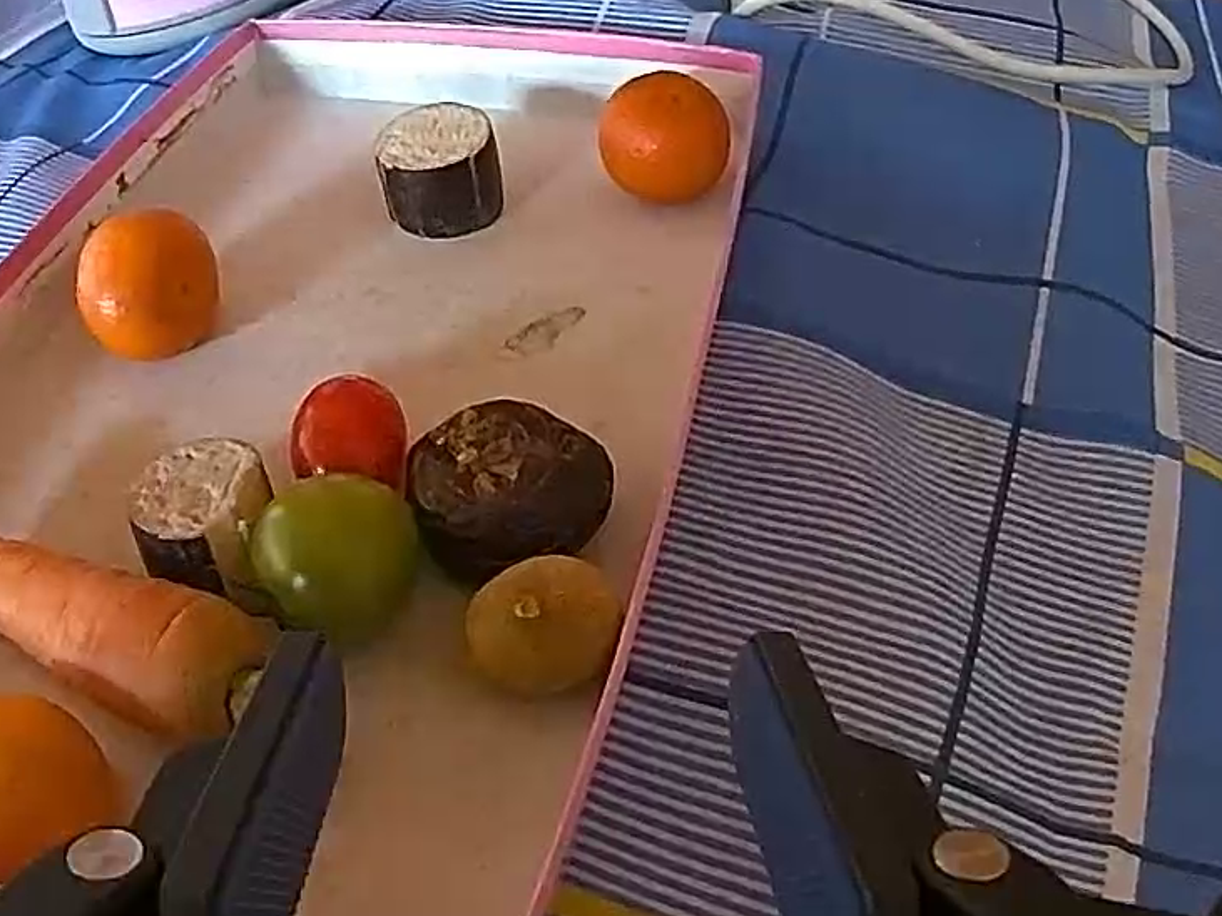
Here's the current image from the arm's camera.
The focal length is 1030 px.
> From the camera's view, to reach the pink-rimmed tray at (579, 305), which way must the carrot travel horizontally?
Right.
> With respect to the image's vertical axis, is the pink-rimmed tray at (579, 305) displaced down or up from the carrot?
Up.
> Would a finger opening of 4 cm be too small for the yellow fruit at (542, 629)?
Nope.
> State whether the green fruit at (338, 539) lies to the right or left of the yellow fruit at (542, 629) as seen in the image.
Left.
